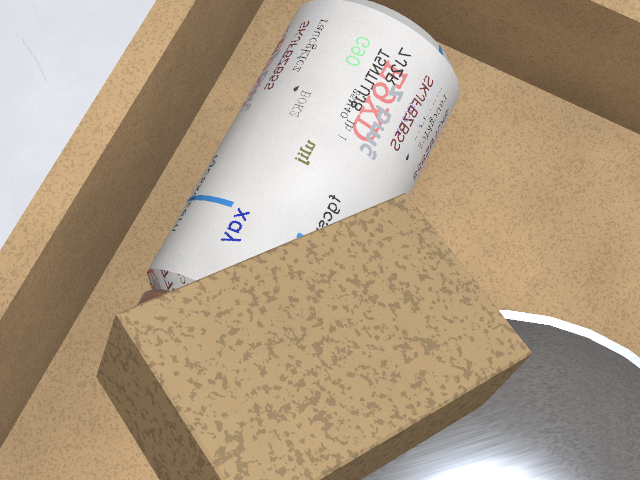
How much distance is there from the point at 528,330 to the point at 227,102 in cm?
15.5

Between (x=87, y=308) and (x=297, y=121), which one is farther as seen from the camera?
(x=87, y=308)

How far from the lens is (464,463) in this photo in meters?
0.381

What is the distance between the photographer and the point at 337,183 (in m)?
0.346

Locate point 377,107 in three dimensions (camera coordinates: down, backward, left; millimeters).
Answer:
(-45, -354, -20)

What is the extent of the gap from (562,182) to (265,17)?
0.460ft

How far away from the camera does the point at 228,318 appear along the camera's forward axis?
0.282m

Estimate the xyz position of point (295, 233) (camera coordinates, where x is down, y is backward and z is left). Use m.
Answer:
(-0.002, -0.339, 0.008)

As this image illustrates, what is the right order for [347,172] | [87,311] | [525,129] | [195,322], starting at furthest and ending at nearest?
[525,129]
[87,311]
[347,172]
[195,322]

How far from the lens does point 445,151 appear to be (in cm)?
42.2

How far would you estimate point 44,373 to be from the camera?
1.283 feet

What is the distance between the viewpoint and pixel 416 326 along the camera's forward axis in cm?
30.1

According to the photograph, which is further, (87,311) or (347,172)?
(87,311)

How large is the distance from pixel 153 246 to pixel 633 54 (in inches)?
7.62

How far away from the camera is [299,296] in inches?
11.57

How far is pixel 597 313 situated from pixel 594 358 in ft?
0.151

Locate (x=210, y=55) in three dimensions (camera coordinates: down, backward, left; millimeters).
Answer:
(-71, -404, 42)

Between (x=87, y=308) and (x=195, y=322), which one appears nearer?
(x=195, y=322)

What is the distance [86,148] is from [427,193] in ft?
0.464

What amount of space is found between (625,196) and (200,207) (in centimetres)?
17.6

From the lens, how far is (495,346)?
1.003 feet

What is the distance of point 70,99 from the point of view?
0.427 meters

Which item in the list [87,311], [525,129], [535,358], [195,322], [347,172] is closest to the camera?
[195,322]
